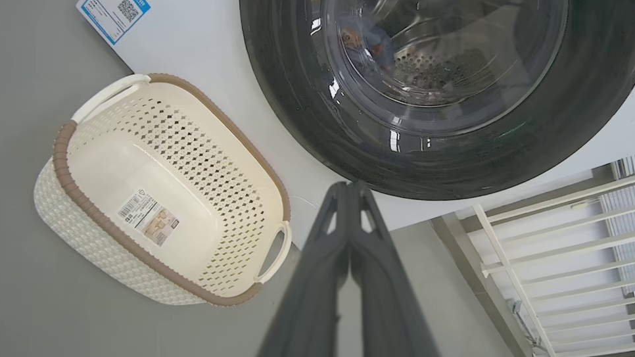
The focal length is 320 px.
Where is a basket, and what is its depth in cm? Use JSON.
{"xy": [200, 167], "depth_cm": 51.9}
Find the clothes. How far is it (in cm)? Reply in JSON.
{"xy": [364, 42], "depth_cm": 45.0}
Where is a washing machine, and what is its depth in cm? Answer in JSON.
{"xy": [200, 35], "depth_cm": 44.8}
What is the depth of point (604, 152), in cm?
43.6
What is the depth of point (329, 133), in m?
0.451
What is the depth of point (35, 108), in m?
0.386
